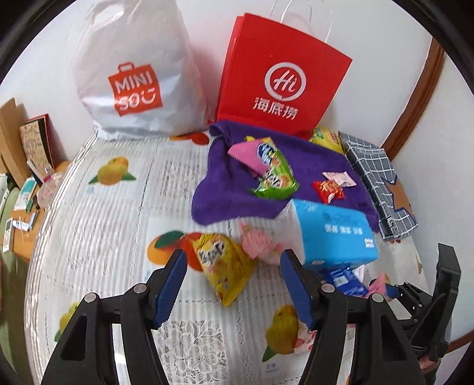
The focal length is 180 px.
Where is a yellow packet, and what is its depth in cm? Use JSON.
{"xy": [222, 264], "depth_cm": 17.1}
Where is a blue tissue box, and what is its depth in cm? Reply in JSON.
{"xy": [332, 234], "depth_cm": 20.0}
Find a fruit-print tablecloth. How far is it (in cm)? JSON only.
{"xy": [118, 237], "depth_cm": 19.4}
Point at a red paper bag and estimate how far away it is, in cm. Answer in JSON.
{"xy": [281, 80], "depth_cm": 27.9}
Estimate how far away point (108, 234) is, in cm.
19.1
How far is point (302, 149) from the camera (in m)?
0.40
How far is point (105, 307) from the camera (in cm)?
5.9
